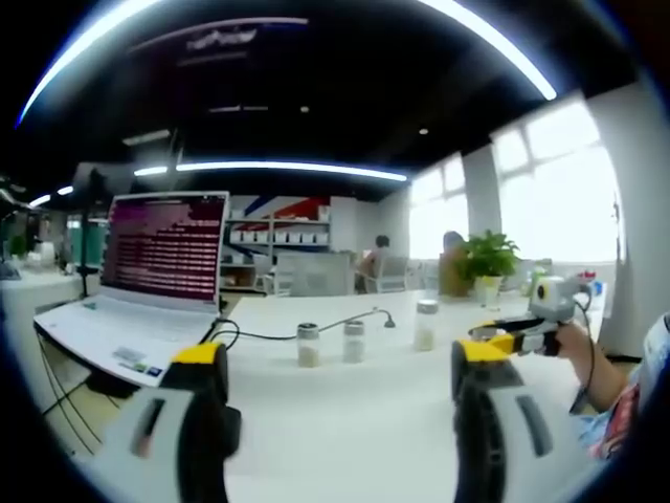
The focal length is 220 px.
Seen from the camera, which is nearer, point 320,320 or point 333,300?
point 320,320

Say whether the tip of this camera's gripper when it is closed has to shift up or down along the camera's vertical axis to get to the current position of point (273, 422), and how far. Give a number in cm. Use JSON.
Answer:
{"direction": "down", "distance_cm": 19.4}

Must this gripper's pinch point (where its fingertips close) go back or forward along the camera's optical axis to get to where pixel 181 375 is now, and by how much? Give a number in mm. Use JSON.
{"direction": "back", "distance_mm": 59}

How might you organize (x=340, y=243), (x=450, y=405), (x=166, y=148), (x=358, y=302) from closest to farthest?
(x=450, y=405), (x=358, y=302), (x=166, y=148), (x=340, y=243)

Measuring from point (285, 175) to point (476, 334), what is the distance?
5131 mm

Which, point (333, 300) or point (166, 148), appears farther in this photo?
point (166, 148)

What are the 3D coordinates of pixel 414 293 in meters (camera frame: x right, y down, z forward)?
(0.451, 0.280, 1.278)

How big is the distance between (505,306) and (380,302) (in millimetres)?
628

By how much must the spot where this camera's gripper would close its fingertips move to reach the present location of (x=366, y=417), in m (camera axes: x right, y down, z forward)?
(0.041, 0.197, 0.125)

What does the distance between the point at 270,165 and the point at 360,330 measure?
356.7 centimetres

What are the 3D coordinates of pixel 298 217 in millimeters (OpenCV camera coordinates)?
(-1007, -741, 5169)

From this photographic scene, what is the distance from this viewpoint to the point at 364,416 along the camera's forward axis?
0.252 m

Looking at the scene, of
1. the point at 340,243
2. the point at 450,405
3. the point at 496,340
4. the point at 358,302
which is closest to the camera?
the point at 496,340

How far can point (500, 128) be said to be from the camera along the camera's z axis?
203.6cm

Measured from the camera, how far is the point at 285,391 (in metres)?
0.311

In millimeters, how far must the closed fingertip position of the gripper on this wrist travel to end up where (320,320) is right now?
679

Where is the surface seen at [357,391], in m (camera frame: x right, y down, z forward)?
(0.029, 0.249, 0.323)

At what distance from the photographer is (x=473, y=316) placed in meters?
0.699

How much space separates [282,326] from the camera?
670 millimetres

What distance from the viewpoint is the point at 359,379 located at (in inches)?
14.33

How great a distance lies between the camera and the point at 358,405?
0.282 metres

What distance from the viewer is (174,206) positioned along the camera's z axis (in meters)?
0.364

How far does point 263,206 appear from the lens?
16.860 ft

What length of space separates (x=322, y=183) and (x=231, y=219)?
2.432 m

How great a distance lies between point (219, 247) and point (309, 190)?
5.216m

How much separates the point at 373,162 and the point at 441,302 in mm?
3440

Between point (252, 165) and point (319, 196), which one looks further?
point (319, 196)
